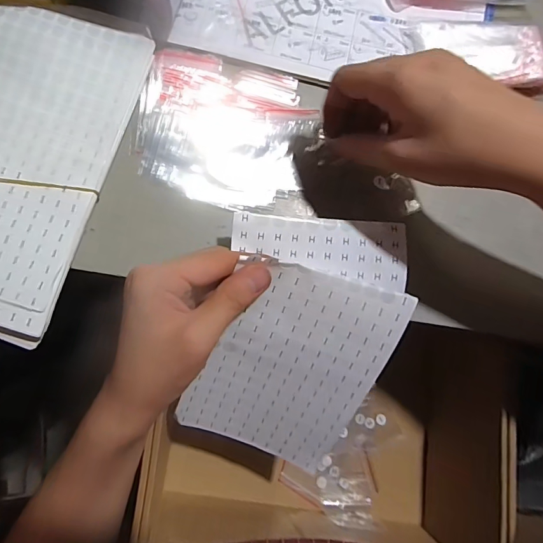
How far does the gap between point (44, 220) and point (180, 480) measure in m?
0.293

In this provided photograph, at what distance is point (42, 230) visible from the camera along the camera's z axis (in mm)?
270

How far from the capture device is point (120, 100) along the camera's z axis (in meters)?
0.290

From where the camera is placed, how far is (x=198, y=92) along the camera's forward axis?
1.008 ft

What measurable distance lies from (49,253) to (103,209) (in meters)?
0.051

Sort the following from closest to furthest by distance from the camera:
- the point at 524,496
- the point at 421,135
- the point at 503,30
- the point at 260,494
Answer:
the point at 421,135 → the point at 503,30 → the point at 260,494 → the point at 524,496

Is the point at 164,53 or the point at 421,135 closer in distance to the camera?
the point at 421,135

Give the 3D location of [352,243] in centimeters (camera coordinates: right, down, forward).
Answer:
(5.6, -2.2, 29.4)

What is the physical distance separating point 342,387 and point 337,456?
0.169 m

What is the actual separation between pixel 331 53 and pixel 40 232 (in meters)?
0.277

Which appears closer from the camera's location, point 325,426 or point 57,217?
point 57,217

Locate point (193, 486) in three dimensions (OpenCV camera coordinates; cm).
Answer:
(-8.0, 21.0, 42.4)

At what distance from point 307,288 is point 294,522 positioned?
0.241m

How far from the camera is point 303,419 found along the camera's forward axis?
33.4 centimetres

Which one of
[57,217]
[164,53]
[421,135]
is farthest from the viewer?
[164,53]

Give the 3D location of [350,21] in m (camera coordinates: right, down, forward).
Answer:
(0.069, -0.221, 0.344)

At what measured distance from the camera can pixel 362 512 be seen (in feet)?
1.457

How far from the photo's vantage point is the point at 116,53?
29.0 cm

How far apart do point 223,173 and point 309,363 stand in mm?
156

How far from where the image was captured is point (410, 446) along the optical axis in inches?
18.31

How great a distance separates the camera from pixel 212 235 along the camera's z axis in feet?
0.999

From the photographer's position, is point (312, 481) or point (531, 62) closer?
point (531, 62)

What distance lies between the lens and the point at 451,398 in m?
0.444
